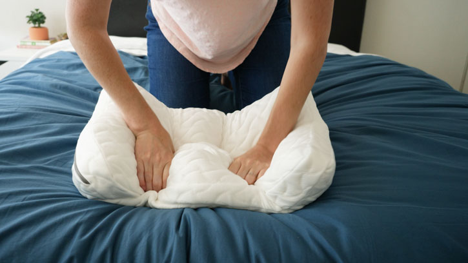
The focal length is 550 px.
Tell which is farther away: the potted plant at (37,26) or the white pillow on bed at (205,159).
the potted plant
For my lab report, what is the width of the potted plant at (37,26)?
about 0.3 feet
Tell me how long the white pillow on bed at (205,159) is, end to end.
about 1.7 feet
